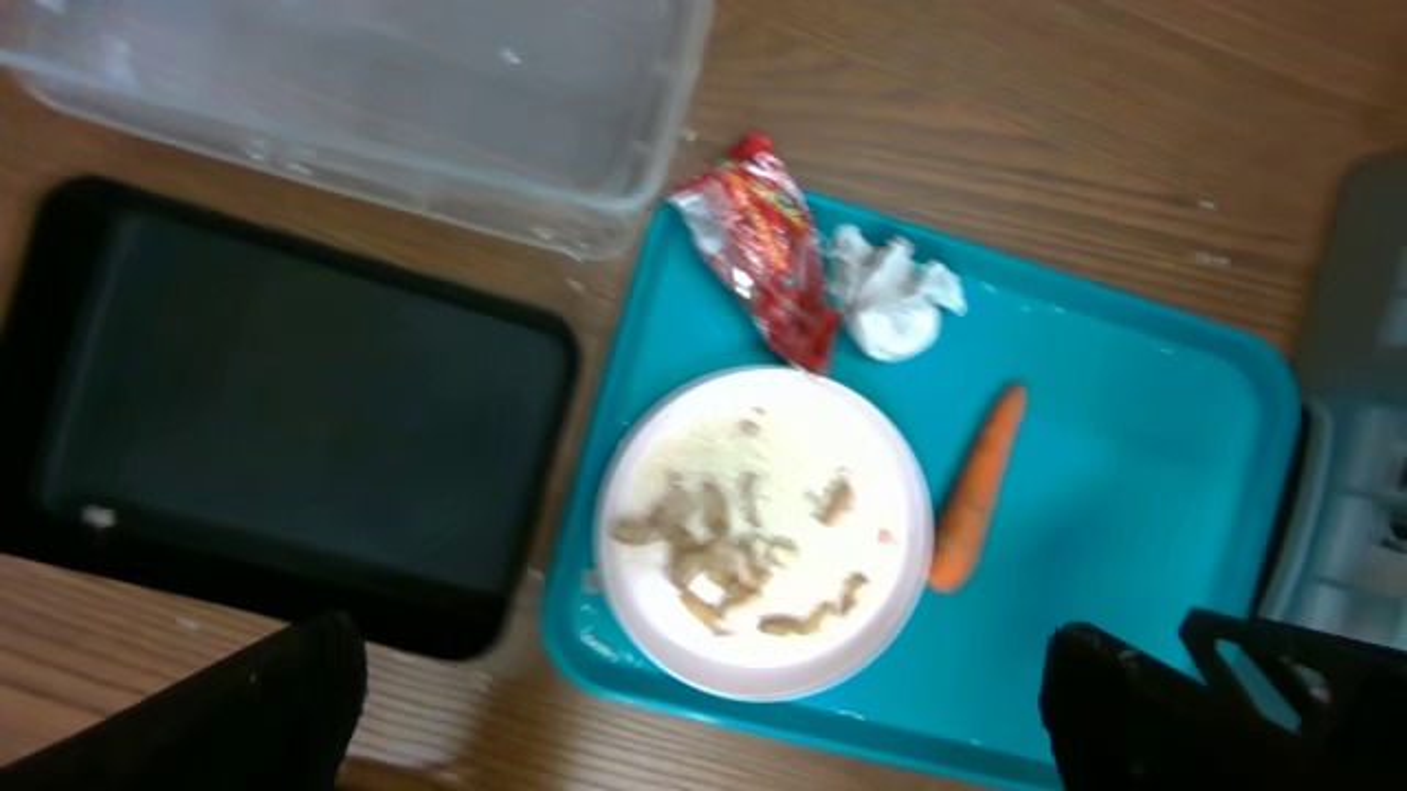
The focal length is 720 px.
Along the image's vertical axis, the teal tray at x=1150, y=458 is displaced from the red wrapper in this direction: down.
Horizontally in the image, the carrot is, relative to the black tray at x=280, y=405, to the right.
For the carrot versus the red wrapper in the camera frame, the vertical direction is down.
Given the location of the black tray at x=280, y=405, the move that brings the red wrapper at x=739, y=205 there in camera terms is 25.0 centimeters left, 10.7 centimeters down and 0.3 centimeters forward.
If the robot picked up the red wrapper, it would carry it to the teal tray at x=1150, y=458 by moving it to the right in the frame.
